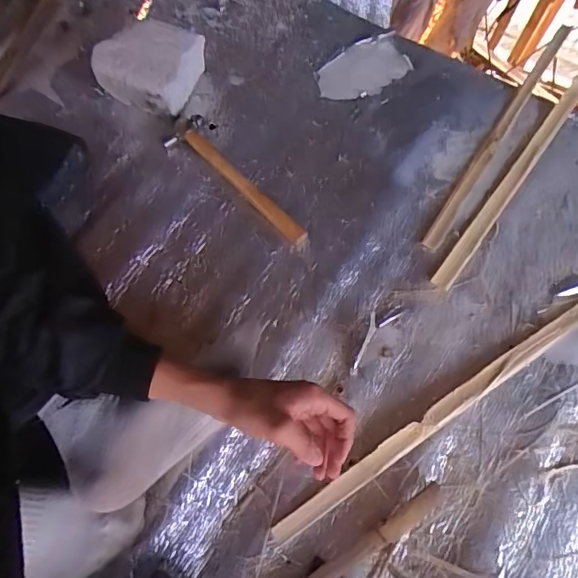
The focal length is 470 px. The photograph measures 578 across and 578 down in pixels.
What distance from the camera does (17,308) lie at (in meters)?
0.419

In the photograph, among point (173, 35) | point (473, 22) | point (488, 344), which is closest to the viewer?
point (488, 344)

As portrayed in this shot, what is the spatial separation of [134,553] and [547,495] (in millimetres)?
455

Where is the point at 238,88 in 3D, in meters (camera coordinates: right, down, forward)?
(-0.081, -0.324, 0.765)

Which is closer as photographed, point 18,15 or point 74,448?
point 74,448

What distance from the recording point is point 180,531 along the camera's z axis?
0.520m

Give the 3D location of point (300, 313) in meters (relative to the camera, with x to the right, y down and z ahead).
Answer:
(0.015, 0.031, 0.615)

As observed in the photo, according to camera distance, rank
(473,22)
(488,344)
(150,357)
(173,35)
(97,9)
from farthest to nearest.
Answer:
(473,22)
(97,9)
(173,35)
(488,344)
(150,357)

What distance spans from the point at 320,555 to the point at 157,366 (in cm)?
27.1

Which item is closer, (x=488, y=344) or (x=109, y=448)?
(x=109, y=448)

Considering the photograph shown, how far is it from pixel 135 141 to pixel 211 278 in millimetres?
255

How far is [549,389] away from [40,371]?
22.10 inches

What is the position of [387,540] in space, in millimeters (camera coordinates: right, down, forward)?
(104, 266, 501)

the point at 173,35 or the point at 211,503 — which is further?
the point at 173,35

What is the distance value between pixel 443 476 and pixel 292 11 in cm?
75.7

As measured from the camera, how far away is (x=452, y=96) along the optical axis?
758 millimetres

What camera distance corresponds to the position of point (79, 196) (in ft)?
2.250

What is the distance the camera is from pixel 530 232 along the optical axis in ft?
2.160

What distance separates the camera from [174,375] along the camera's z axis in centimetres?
45.7

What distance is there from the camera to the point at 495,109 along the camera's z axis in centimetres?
73.9

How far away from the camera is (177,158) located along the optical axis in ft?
2.312

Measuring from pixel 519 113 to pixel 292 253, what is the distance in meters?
0.430

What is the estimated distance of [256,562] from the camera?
0.508 meters
